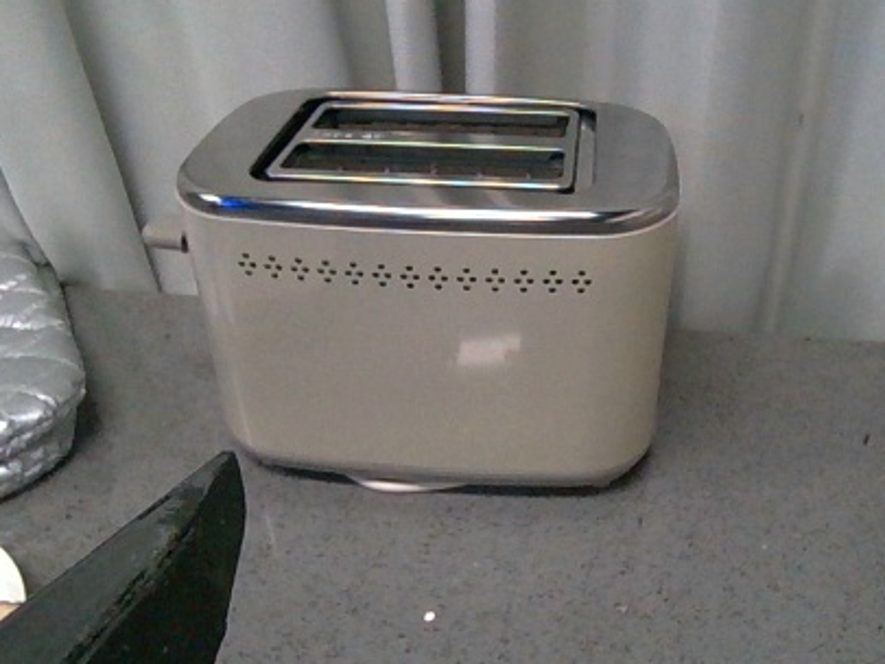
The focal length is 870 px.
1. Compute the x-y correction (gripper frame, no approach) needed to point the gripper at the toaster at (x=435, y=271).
left by 4.5 centimetres, down by 13.1 centimetres
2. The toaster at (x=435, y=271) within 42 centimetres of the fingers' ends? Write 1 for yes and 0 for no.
1
